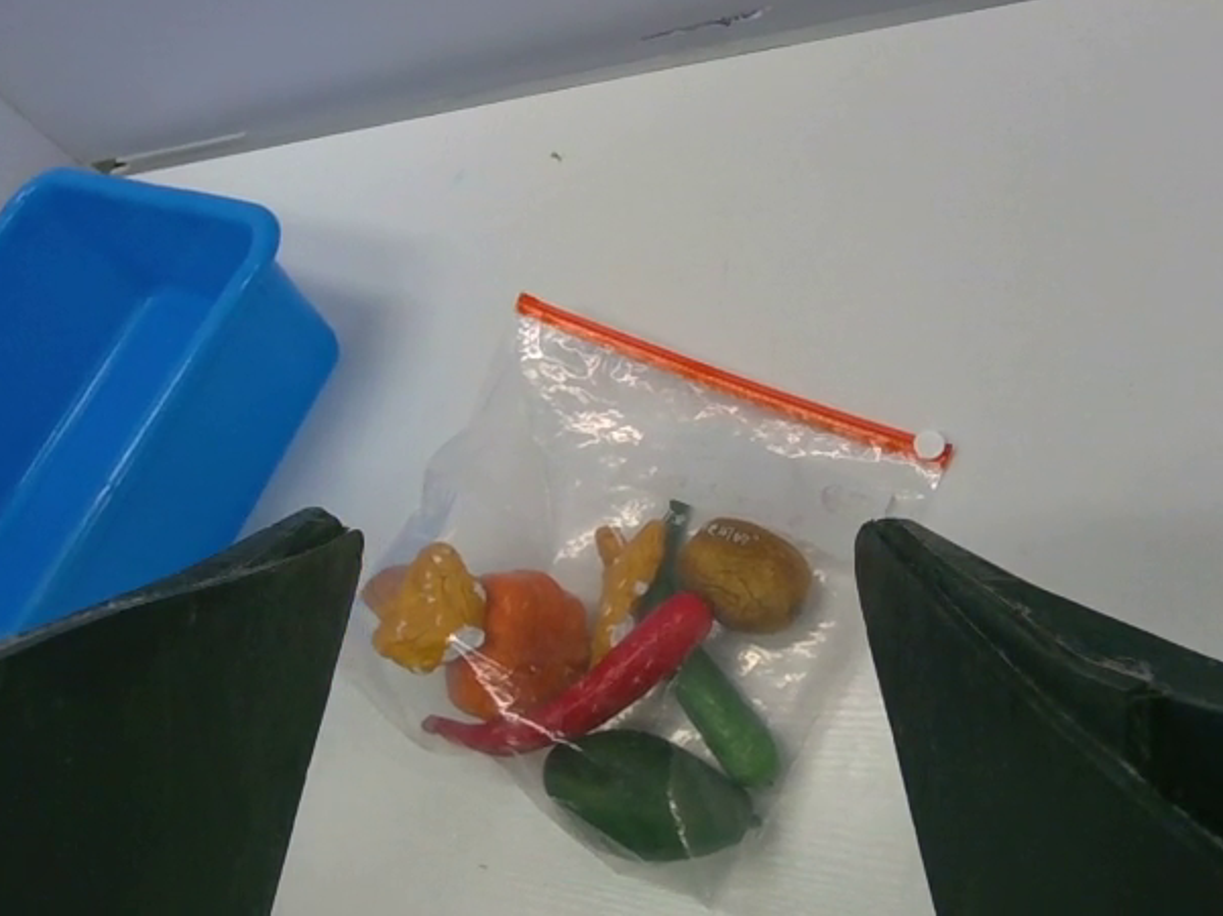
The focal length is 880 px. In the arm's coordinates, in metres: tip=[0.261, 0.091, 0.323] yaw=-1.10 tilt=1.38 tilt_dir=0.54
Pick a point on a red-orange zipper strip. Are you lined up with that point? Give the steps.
Red-orange zipper strip: pixel (806, 412)
Going straight down, the gripper lands at: (854, 759)
Error right in the picture ≈ -0.004 m
Error up in the picture ≈ 0.185 m
Picture right, in the arm's axes = (cos(yaw), sin(yaw)) = (cos(-1.10), sin(-1.10)) = (0.454, -0.891)
Picture up, in the arm's axes = (-sin(yaw), cos(yaw)) = (0.891, 0.454)
Move = error right * picture right + error up * picture up = -0.004 * (0.454, -0.891) + 0.185 * (0.891, 0.454) = (0.163, 0.088) m
New position = tip + move = (0.261, 0.091) + (0.163, 0.088) = (0.424, 0.179) m
Length of the move = sqrt(0.163^2 + 0.088^2) = 0.185 m
Lined up (within 0.02 m)? 0.185 >= 0.02, so no
